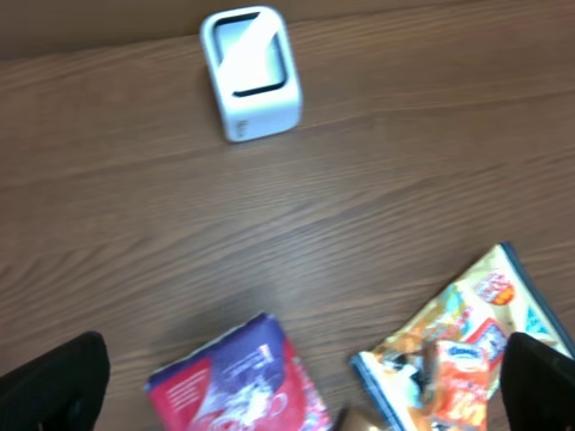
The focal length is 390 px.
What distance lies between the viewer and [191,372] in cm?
35.6

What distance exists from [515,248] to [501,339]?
0.457ft

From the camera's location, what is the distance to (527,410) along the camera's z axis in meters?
0.08

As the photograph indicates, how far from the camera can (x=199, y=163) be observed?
47.1 cm

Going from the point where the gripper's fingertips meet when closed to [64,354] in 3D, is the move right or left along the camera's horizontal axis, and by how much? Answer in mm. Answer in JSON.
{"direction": "left", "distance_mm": 48}

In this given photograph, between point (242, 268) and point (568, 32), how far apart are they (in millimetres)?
605

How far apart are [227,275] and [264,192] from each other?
0.11 metres

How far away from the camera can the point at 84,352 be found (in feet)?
0.28

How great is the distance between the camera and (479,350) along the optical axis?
1.272 ft

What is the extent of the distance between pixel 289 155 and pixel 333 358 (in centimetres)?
24.4

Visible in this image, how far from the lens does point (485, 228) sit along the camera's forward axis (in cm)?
48.0

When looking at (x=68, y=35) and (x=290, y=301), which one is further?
(x=68, y=35)

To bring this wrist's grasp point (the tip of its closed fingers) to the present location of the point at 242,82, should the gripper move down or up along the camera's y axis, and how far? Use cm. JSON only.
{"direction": "up", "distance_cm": 17.9}

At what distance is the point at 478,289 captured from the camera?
16.03 inches

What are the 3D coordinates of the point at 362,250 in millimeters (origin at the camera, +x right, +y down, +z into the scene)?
(89, 42, 459)

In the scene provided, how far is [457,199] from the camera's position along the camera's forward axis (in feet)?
1.60

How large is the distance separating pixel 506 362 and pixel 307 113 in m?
0.45

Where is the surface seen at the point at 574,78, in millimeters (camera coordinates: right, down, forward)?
(423, -203, 557)

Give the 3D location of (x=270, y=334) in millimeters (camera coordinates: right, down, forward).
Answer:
(-16, 115, 374)

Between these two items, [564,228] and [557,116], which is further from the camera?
[557,116]

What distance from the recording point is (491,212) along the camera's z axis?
0.49m

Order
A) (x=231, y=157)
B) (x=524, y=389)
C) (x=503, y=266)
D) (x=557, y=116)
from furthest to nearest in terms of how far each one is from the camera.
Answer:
(x=557, y=116) → (x=231, y=157) → (x=503, y=266) → (x=524, y=389)

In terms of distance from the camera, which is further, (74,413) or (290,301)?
(290,301)

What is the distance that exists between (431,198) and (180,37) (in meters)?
0.39

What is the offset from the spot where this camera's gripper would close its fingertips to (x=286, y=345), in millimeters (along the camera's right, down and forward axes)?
(-2, 92, 281)

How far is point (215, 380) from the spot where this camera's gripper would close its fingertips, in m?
0.29

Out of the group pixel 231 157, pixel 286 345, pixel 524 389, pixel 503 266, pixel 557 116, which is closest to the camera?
pixel 524 389
